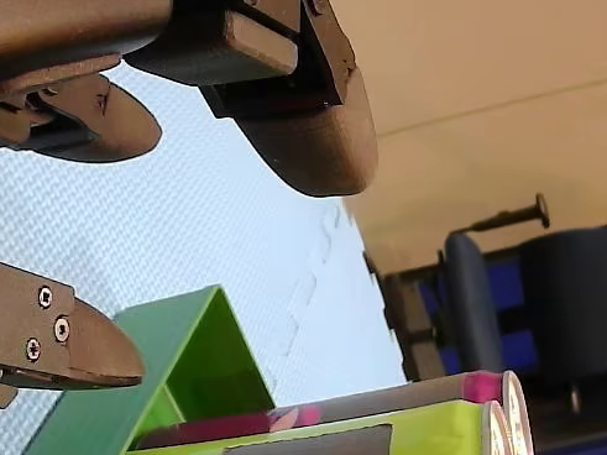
Let me know the depth of the spot at <325, 273>. 0.57 metres
How much more distant from the viewpoint is the spot at <459, 118> than the spot at <244, 377>? 2.11 metres
I need to know which is nearer the camera, the spot at <500, 17> or the spot at <153, 287>. The spot at <153, 287>
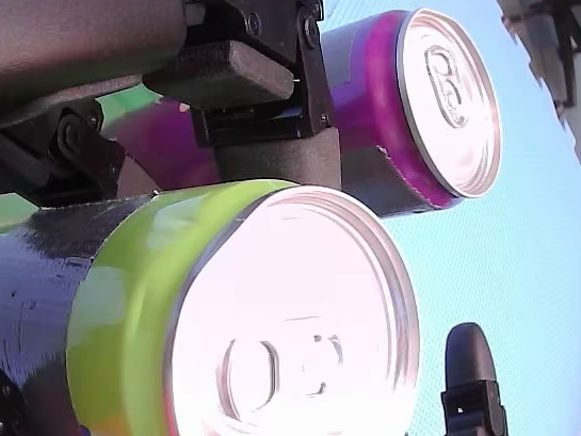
Let me know the depth of the spot at <571, 420>. 0.62 metres
I need to know which is nearer the camera, the spot at <434, 259> or the spot at <525, 170>. The spot at <434, 259>
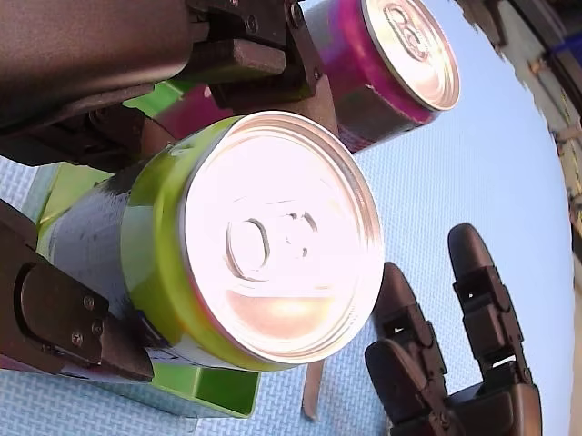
Let me know the depth of the spot at <367, 145>. 0.21 metres
I need to know which is nearer the camera, the spot at <304, 85> or the spot at <539, 378>. The spot at <304, 85>
